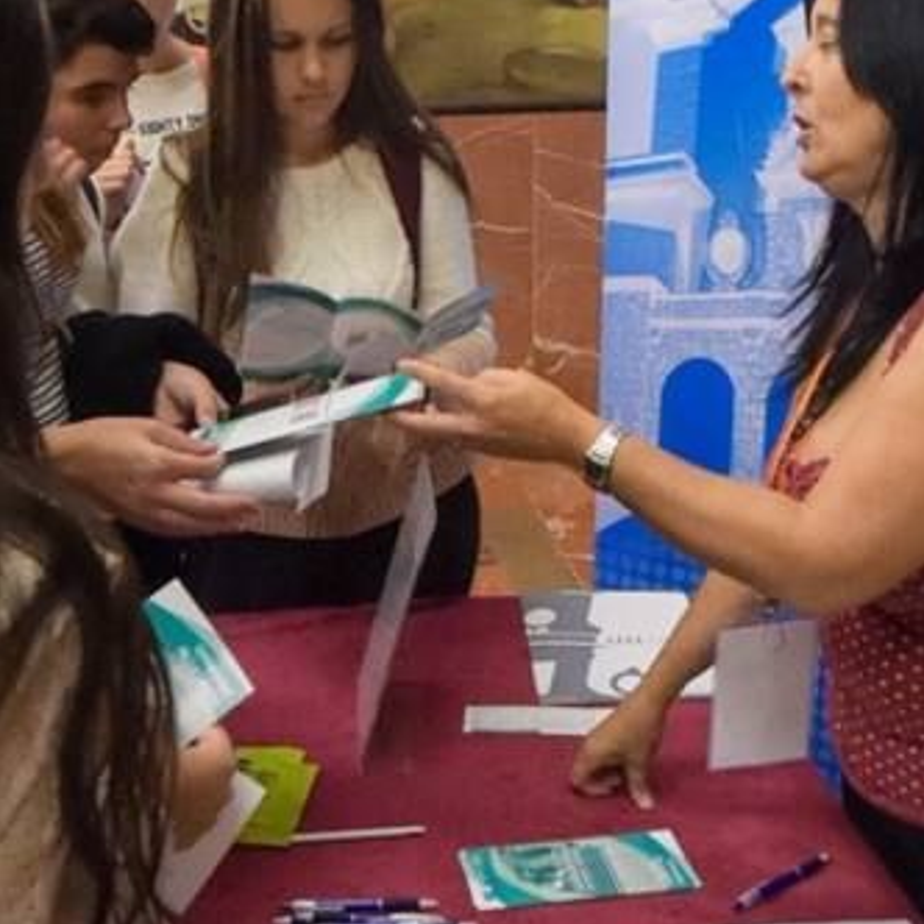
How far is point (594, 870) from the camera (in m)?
1.60
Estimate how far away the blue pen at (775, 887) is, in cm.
156.1
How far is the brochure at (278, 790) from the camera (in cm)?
177.5
